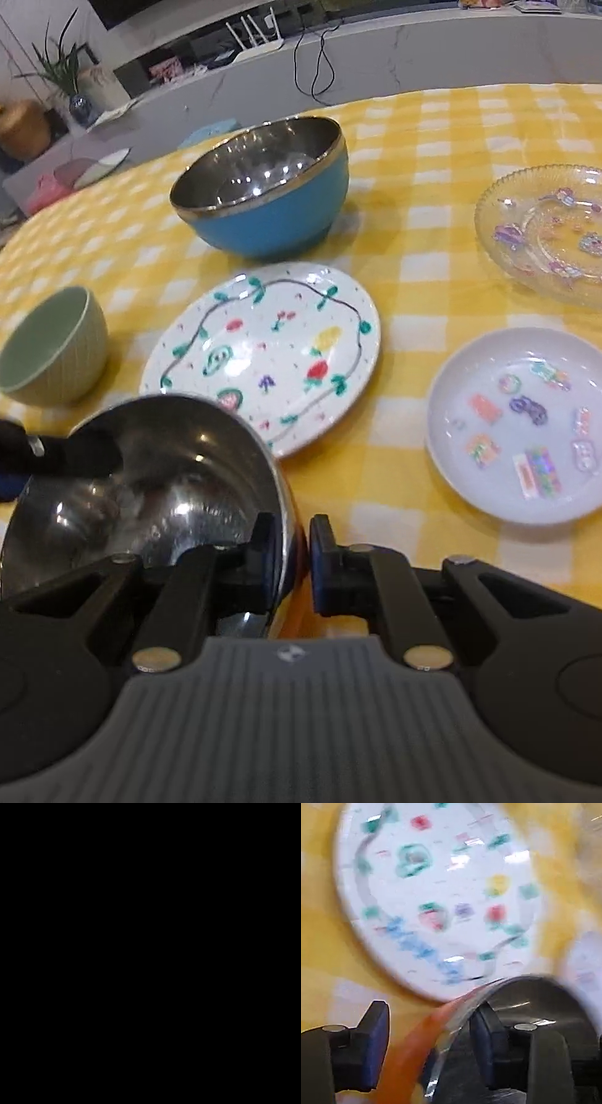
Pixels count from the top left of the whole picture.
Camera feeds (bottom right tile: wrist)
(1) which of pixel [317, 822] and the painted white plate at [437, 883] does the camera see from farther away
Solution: The painted white plate at [437, 883].
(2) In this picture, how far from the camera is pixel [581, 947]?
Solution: ~0.316 m.
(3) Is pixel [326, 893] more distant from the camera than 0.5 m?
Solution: No.
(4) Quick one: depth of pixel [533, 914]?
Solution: ~0.282 m.
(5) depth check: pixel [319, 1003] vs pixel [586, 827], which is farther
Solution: Pixel [586, 827].
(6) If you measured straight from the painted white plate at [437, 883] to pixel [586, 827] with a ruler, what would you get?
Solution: ~0.211 m.
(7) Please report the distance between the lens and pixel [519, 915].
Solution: ~0.276 m.
